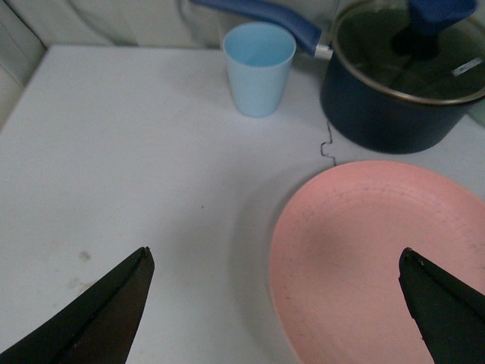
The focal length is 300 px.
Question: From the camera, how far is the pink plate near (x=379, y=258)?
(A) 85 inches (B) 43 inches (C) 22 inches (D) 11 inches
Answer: D

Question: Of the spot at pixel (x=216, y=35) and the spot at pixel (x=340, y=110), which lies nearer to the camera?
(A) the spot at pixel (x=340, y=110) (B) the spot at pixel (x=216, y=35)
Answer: A

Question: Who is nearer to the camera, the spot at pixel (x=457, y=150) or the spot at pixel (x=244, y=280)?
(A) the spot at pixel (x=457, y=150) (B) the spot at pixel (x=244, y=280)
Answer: B

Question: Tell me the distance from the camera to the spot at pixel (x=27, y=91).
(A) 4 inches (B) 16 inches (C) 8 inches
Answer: B

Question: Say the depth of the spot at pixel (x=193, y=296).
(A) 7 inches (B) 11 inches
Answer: B

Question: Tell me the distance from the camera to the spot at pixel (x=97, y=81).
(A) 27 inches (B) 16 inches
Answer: B

